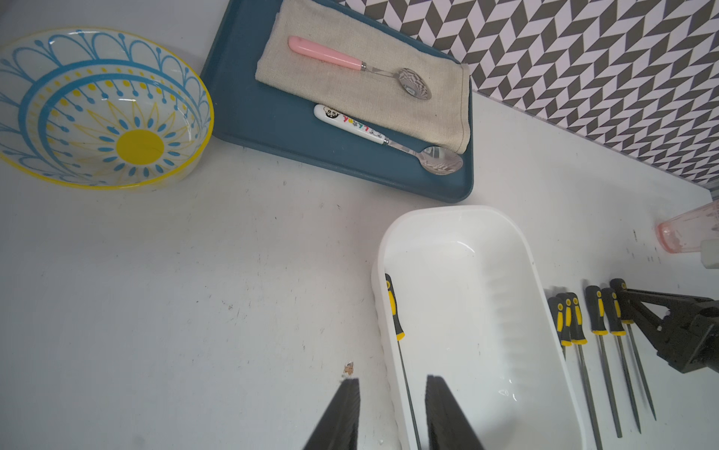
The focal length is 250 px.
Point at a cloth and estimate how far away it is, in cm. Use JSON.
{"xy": [370, 97], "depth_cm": 32.2}
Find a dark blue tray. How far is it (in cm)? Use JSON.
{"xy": [268, 120], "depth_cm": 28.2}
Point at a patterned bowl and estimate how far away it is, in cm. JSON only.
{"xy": [108, 114], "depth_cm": 22.6}
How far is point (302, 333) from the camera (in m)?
0.238
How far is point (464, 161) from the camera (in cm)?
35.9
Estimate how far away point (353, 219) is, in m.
0.286
